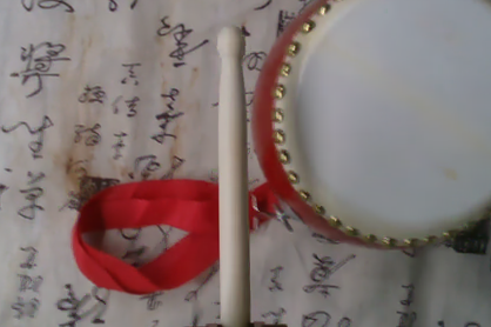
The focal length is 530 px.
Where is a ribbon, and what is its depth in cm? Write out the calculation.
Pixel: (176, 204)
Endpoints: (144, 181), (146, 293)
Size in pixels = √((146 - 144)² + (293 - 181)²) = 112 px
Physical size ≈ 8.5 cm
Depth = focal length · physical size / size in pixels = 530 · 8.5 / 112 = 40.2 cm
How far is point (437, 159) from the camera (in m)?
0.31
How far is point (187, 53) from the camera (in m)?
0.41
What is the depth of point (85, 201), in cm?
40.3
